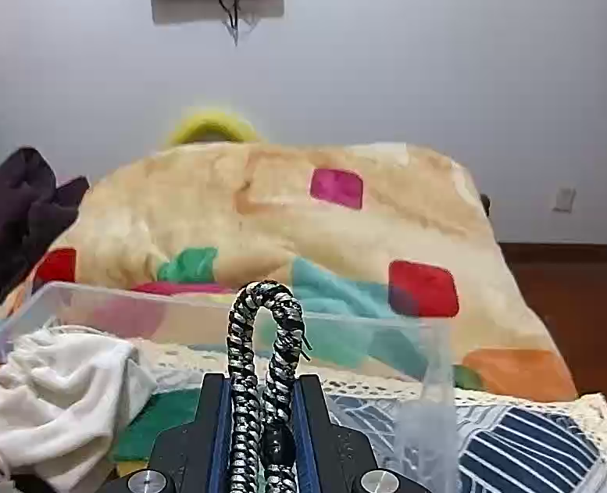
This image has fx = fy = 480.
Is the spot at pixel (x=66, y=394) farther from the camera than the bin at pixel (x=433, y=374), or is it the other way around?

the bin

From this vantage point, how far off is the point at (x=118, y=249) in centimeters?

65.9cm

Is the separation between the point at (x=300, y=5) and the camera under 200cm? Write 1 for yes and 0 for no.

1

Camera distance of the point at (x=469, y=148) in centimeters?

155.5cm

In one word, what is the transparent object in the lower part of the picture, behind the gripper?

Container

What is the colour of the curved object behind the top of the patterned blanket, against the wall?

The curved object is yellow.

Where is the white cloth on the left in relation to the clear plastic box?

In the clear plastic box

